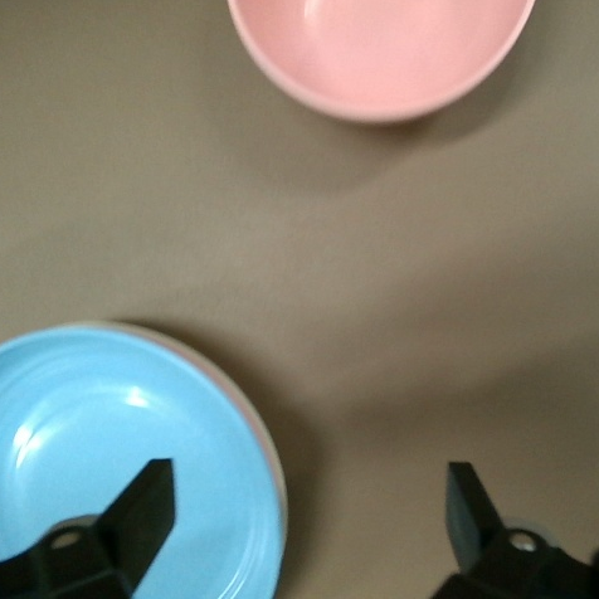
Q1. Please say distance from gripper finger tip until the blue plate @ (92, 461). A rough figure will do.
A1. about 17 cm

